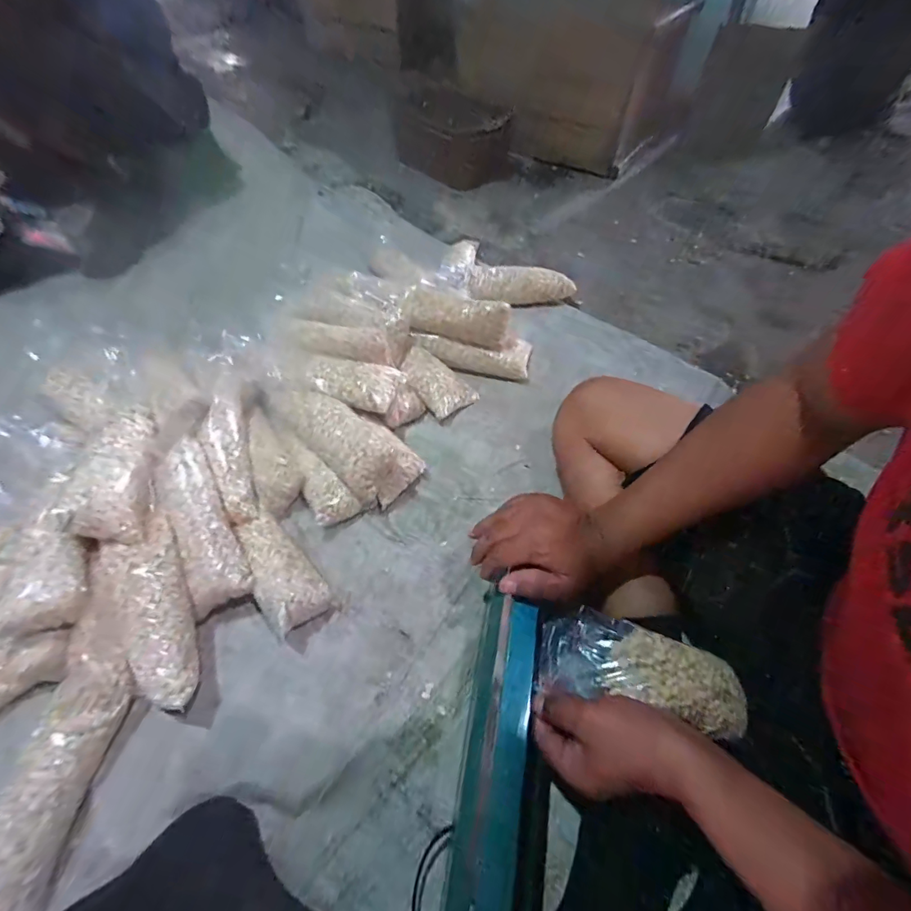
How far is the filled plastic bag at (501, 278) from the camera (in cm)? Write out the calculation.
Opposite edges: (444, 255), (568, 300)
Real size ≈ 26.0 cm
Apparent size = sqrt((568 - 444)^2 + (300 - 255)^2) = 132 px
Focal length ≈ 440 px
Depth = focal length * real size / apparent size = 440 * 26.0 / 132 = 86.7 cm
